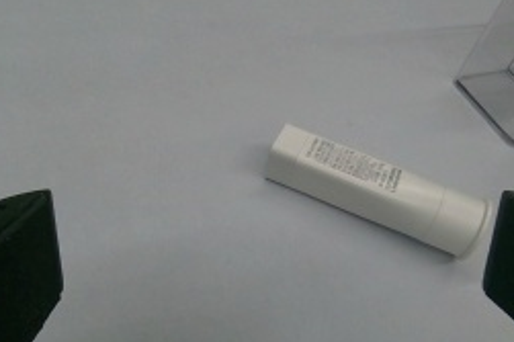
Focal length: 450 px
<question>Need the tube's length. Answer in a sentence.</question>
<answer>I make the tube about 87mm.</answer>
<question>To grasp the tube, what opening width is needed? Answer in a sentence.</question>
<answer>I'd estimate 23mm.</answer>
